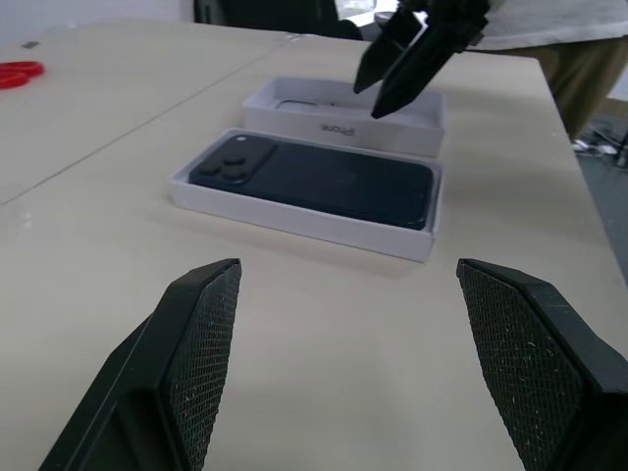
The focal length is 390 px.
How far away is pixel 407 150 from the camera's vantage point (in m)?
0.340

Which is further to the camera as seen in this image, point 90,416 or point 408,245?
point 408,245

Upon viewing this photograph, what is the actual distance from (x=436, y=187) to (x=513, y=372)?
206 mm

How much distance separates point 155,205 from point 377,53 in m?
0.218

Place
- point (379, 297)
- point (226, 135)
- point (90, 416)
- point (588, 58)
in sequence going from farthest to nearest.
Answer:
1. point (588, 58)
2. point (226, 135)
3. point (379, 297)
4. point (90, 416)

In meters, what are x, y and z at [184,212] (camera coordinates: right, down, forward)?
(-0.090, -0.017, 0.266)

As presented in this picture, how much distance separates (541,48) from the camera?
0.879 metres

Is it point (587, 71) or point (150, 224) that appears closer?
point (150, 224)

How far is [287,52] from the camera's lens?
0.612 m

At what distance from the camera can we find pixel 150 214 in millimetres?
263

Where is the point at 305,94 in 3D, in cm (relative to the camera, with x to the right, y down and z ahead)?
(-1.0, -15.7, 42.1)

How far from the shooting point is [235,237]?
24.5 centimetres

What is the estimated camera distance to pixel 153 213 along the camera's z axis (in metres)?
0.264

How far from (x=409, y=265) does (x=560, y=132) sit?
0.926 ft

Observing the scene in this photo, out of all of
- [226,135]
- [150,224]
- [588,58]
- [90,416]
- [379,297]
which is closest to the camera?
[90,416]

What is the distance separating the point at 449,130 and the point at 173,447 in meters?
0.377

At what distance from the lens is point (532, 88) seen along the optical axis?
0.506m

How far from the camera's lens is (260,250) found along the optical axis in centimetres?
23.6

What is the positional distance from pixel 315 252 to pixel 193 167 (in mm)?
120

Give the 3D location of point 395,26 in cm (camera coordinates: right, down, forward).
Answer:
(6.5, -16.9, 30.5)

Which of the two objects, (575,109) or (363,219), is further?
(575,109)

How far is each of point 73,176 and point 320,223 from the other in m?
0.209

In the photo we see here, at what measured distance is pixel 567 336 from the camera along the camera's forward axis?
0.064 meters
